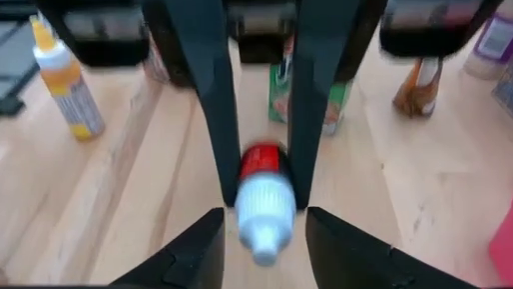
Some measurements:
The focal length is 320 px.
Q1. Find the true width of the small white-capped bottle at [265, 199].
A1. Maybe 0.017 m.

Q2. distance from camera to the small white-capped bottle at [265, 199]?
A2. It's about 0.090 m away.

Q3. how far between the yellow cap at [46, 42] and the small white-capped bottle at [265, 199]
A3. Looks like 0.278 m.

